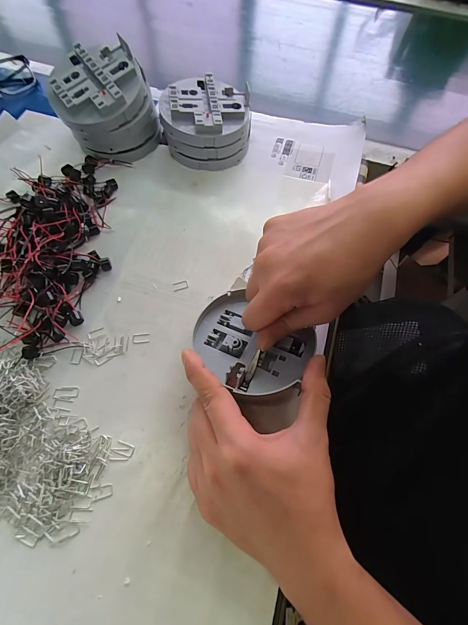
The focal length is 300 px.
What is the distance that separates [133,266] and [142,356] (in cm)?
9.7

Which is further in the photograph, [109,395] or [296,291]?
[109,395]

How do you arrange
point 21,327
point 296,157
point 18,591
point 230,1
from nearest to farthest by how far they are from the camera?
point 18,591, point 21,327, point 296,157, point 230,1

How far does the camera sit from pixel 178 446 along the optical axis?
251 mm

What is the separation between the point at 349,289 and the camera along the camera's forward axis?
21.7 centimetres

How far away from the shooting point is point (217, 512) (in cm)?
20.6

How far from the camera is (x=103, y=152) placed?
14.15 inches

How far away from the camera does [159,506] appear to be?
0.765ft

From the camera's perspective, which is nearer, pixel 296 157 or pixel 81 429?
pixel 81 429

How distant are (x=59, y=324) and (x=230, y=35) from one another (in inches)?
32.76

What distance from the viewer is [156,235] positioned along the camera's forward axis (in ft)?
1.099

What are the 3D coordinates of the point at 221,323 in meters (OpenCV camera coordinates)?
(-0.012, 0.010, 0.283)

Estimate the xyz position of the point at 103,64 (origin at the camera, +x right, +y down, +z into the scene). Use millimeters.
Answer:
(-140, -266, 327)

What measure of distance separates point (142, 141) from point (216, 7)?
551mm

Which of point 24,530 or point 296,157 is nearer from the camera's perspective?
point 24,530

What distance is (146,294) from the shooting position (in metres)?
0.307

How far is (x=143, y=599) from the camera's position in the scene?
21.1 cm

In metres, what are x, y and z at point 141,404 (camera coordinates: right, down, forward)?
(-0.081, 0.080, 0.265)

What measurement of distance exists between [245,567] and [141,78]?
47.2cm

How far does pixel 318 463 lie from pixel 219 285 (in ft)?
0.611

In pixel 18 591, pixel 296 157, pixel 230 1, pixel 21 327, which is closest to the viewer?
pixel 18 591

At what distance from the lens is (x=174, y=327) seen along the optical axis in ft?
0.961

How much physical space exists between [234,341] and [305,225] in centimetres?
10.9
